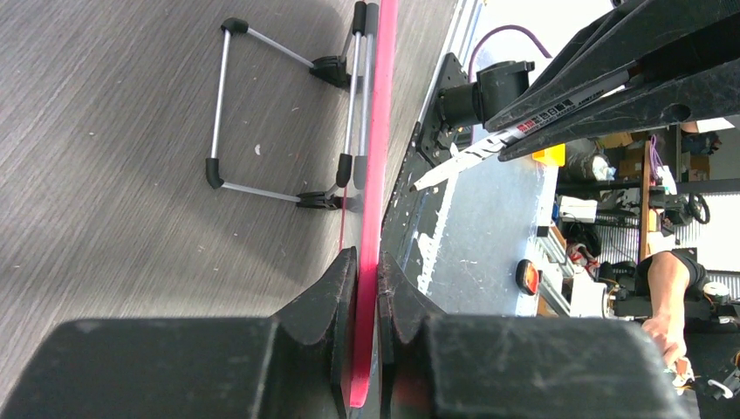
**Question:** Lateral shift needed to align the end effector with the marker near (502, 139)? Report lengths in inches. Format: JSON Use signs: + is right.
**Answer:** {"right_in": 2.8}

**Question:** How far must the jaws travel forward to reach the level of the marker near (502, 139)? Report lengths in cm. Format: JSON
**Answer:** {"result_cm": 7.3}

